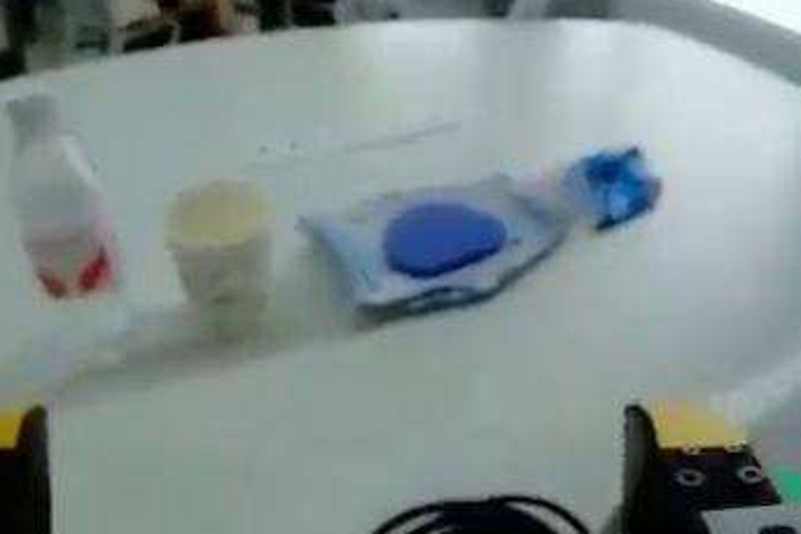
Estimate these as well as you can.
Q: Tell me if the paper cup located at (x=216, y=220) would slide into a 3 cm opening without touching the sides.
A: No.
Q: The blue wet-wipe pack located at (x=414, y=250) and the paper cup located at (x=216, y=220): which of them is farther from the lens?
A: blue wet-wipe pack
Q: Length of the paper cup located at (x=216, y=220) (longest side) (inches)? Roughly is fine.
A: 4
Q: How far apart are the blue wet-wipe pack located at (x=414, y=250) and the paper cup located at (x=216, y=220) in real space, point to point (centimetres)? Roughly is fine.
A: 15
